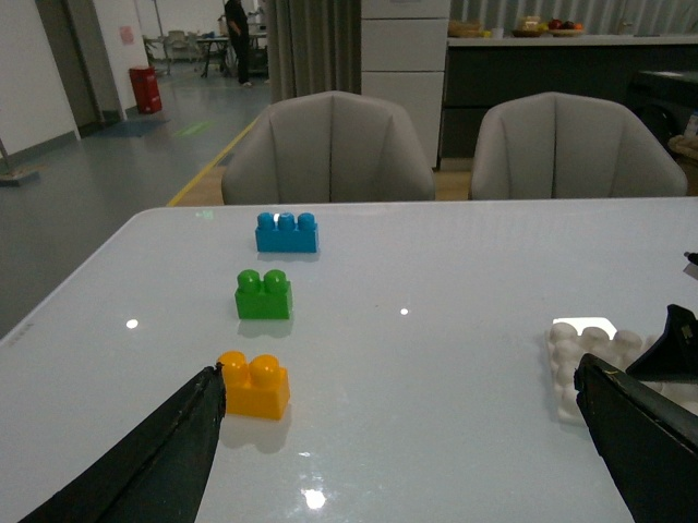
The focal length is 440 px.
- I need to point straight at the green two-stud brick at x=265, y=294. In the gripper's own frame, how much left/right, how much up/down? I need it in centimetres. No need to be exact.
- 11 centimetres left, then 22 centimetres down
